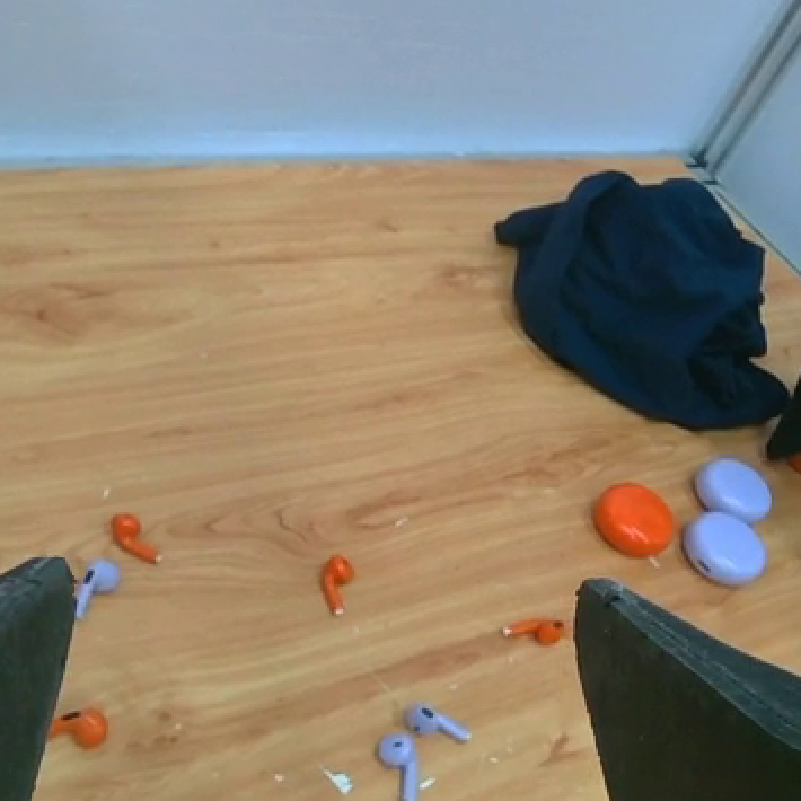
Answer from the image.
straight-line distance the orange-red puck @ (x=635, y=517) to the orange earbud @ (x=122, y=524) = 30.0 cm
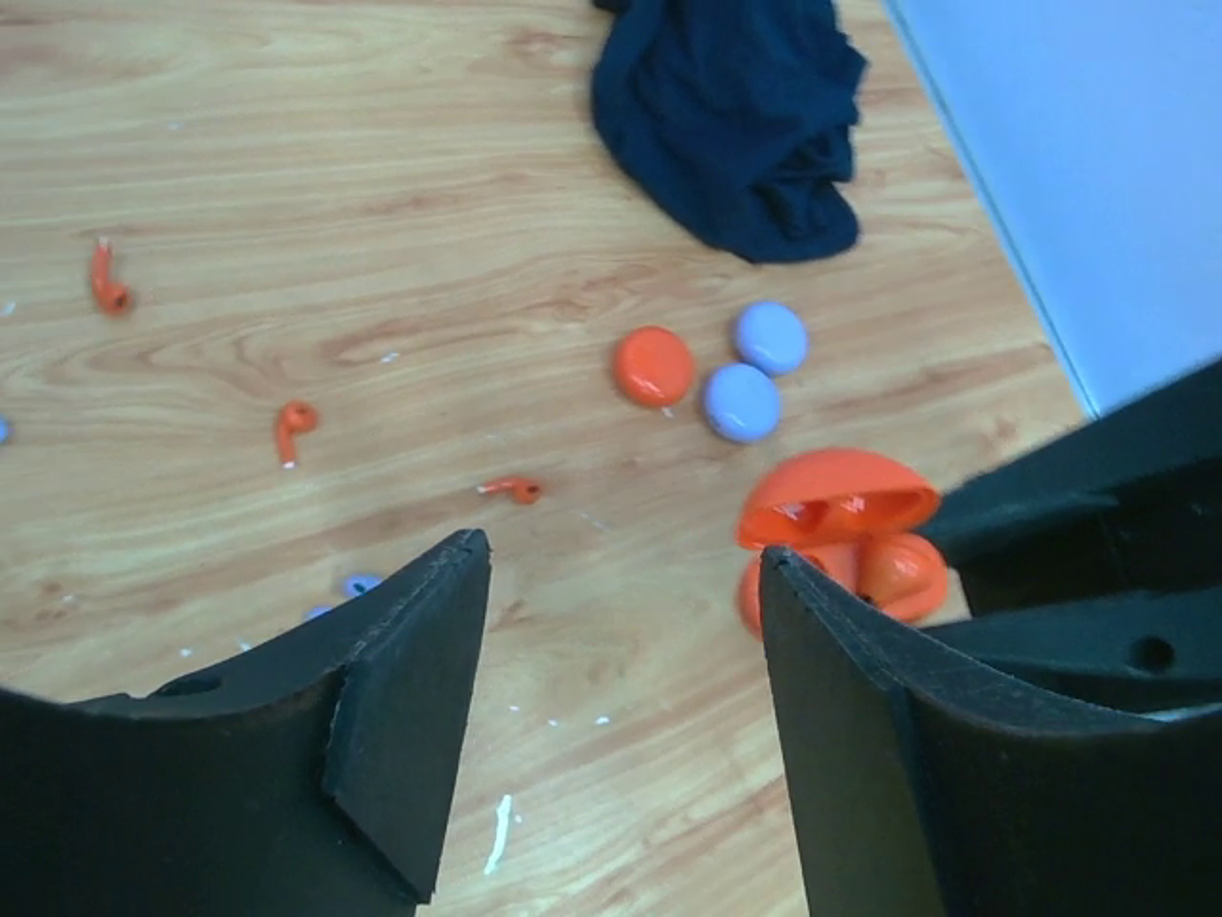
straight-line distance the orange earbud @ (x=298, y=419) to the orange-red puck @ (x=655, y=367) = 19.3 cm
